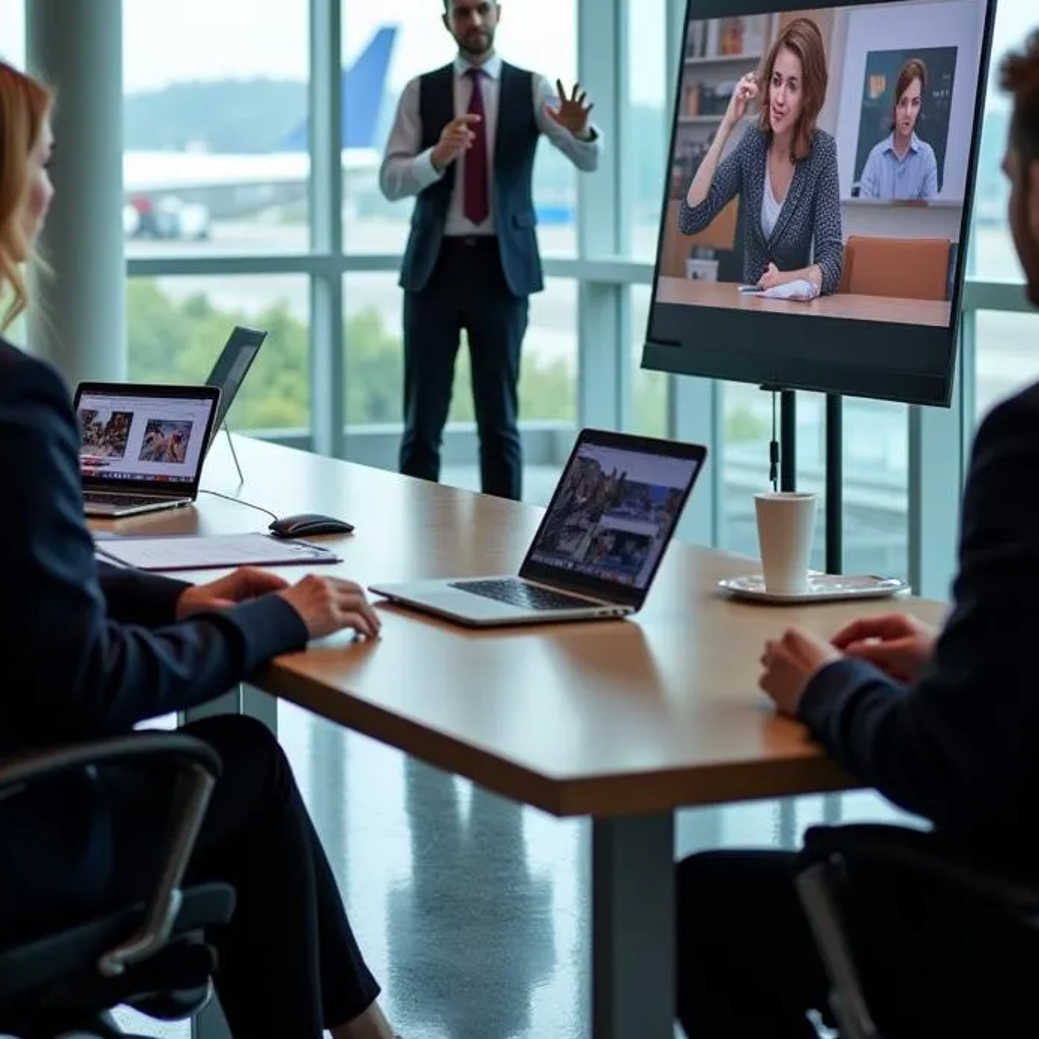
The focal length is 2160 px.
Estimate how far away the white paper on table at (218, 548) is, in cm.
274.2
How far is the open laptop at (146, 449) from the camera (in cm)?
336.9
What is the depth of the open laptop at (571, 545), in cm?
243.6
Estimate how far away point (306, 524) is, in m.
2.932
